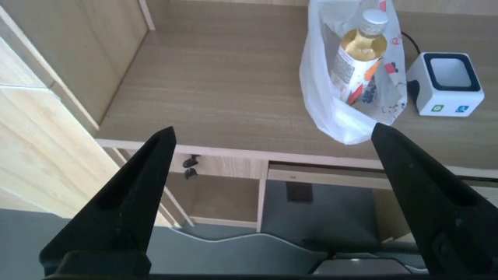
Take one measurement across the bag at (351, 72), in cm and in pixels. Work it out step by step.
Physical size ≈ 19.0 cm
Edge pixels: (299, 72), (405, 72)
Size in the image = 405 - 299 = 106 px
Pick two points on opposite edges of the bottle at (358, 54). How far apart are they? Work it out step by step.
Physical size ≈ 6.8 cm
Edge pixels: (340, 45), (378, 64)
Size in the image = √((378 - 340)² + (64 - 45)²) = 42 px
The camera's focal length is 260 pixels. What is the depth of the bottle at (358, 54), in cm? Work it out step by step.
Distance from the camera = focal length · physical size / size in the image = 260 · 6.8 / 42 = 42.1 cm
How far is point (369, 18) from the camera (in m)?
0.37
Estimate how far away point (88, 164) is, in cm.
59.1
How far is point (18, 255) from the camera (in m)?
1.07
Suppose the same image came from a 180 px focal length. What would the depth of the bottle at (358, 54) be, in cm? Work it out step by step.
Distance from the camera = focal length · physical size / size in the image = 180 · 6.8 / 42 = 29.1 cm
